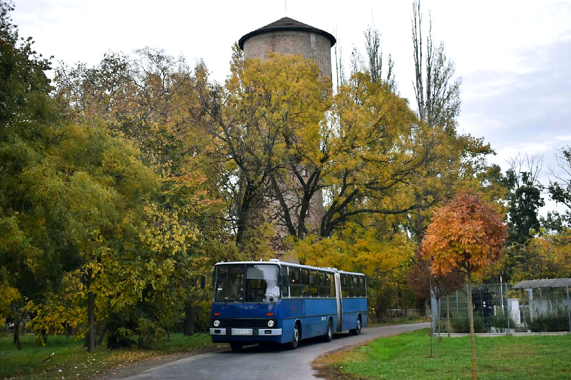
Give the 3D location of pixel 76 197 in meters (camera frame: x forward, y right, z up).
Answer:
(14.70, -4.35, -0.15)

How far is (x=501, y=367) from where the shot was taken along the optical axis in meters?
16.0

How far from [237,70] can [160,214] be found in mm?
13281

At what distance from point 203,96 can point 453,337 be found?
49.6ft

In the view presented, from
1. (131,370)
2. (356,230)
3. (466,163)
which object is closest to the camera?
(131,370)

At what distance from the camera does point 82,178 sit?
597 inches

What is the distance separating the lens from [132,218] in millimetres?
19578

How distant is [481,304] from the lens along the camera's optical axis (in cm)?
3031

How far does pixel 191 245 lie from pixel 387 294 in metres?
29.7

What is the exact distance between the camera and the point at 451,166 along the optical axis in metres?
38.4

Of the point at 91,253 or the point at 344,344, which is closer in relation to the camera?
the point at 91,253

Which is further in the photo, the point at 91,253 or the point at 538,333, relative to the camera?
the point at 538,333

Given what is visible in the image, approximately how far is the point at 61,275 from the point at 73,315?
15.4 feet

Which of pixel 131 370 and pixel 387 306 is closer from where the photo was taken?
pixel 131 370

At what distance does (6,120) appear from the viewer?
15.0m

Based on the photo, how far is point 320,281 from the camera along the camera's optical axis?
27.0 metres

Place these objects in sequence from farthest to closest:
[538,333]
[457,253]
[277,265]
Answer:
[538,333] → [277,265] → [457,253]

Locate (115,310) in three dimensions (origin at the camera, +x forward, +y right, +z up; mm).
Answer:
(22578, -5433, -3871)

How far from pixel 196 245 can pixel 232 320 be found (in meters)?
4.73

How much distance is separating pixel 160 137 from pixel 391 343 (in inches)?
465

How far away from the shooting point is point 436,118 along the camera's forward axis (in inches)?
1996

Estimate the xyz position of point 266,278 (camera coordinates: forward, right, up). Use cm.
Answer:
(2242, -60, -282)

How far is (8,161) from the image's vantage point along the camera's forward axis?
1417 centimetres
